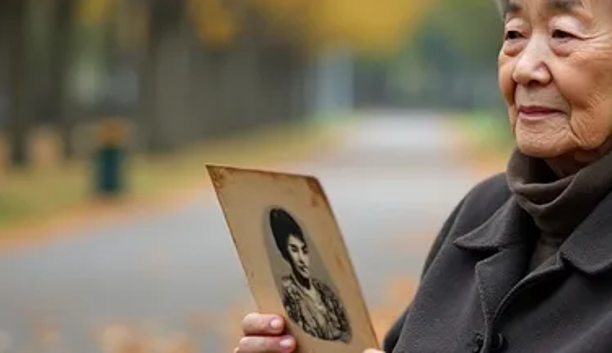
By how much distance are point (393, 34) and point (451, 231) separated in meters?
64.1

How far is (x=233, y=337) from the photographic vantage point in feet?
36.2

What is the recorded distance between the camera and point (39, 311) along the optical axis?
1232 centimetres

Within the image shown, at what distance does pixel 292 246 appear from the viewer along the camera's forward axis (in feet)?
9.50

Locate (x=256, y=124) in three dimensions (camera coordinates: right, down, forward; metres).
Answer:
(-1.59, -1.67, 59.77)

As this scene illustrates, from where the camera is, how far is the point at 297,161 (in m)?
38.2

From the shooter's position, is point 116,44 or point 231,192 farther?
point 116,44

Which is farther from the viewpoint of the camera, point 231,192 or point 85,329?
point 85,329

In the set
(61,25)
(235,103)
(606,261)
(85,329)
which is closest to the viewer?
(606,261)

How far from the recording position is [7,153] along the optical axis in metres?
32.4

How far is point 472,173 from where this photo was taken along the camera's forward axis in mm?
31834

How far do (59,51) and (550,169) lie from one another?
1306 inches

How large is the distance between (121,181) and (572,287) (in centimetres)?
2248

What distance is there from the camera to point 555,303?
2.95 m

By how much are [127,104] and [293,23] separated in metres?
7.71

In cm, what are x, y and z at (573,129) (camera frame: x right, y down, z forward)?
(44, -8, 303)

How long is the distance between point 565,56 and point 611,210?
272 millimetres

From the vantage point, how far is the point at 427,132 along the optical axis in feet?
217

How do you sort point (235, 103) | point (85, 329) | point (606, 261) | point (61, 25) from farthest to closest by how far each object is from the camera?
1. point (235, 103)
2. point (61, 25)
3. point (85, 329)
4. point (606, 261)

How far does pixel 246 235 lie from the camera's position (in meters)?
3.05

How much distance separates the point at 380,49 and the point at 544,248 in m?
75.9

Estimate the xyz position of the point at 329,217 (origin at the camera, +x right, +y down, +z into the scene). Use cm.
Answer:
(3, 6, 270)
